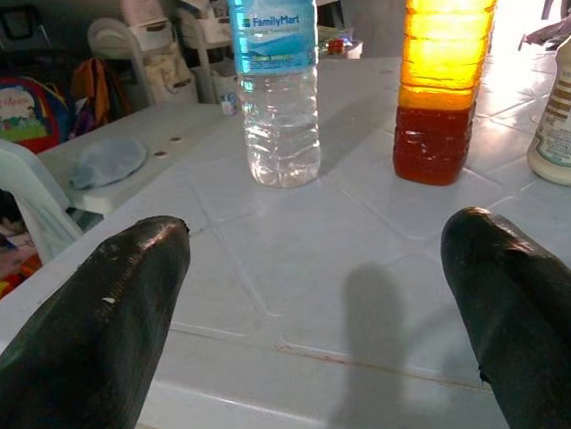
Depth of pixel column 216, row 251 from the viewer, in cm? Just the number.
28.2

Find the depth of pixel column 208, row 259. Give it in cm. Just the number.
27.4

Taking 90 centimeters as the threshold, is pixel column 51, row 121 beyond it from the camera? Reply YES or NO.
YES

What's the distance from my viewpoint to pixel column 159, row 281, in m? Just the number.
0.083

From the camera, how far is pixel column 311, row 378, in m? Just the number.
0.191

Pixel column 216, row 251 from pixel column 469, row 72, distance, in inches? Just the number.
8.5

